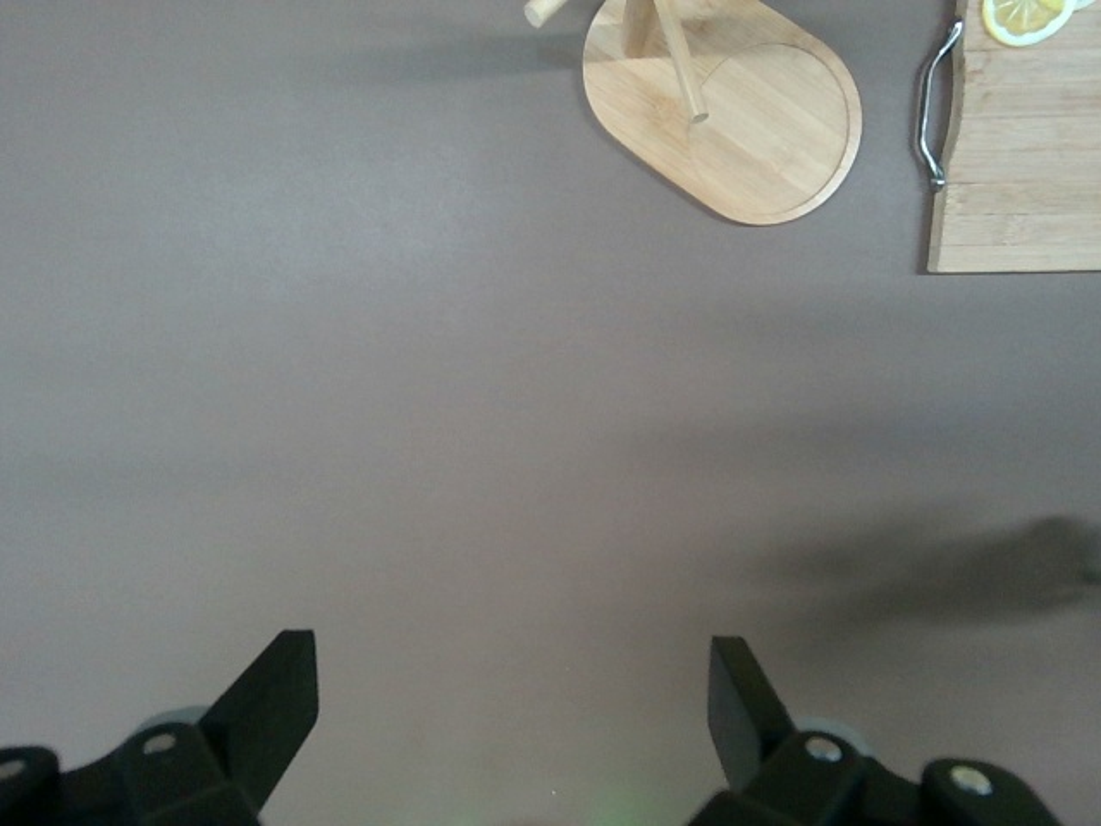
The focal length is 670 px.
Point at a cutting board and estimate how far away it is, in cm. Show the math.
Pixel: (1019, 202)
Endpoints: (1014, 49), (1014, 271)
Size in pixels = 271 − 49 = 222 px
Real size ≈ 15.6 cm
Depth = focal length × real size / size in pixels = 670 × 15.6 / 222 = 47.1 cm
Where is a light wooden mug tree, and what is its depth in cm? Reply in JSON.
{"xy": [762, 145], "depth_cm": 49.9}
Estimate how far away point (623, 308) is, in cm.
53.9
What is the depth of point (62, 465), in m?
0.585
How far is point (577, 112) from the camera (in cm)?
50.5
